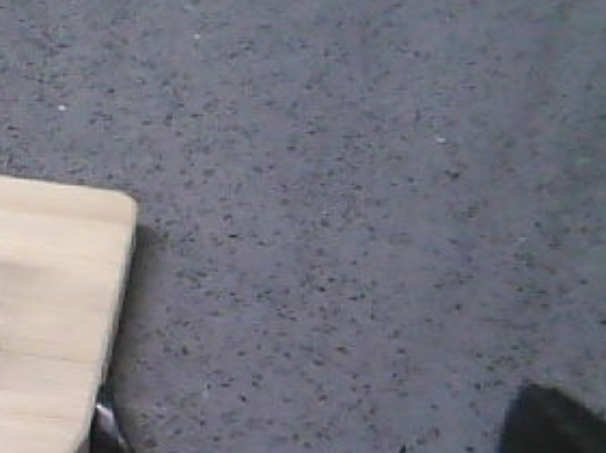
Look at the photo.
Find the distance between the spot at pixel (436, 378) and the camera.
roughly 336 mm
Is it the spot at pixel (527, 344) or the spot at pixel (61, 117) that's farther from the camera?
the spot at pixel (61, 117)
checking depth order, the spot at pixel (225, 376) or the spot at pixel (98, 117) nearer the camera?
the spot at pixel (225, 376)
Is it the spot at pixel (421, 85) or the spot at pixel (346, 266) that's farther from the camera?
the spot at pixel (421, 85)
